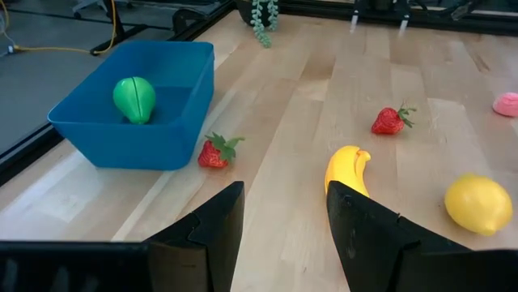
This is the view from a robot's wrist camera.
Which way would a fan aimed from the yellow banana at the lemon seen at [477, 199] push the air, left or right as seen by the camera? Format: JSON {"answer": "right"}
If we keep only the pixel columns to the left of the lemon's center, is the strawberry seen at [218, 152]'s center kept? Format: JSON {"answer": "yes"}
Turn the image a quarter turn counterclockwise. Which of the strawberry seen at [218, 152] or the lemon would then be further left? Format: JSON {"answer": "the strawberry"}
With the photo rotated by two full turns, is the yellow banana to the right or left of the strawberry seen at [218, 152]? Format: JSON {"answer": "right"}
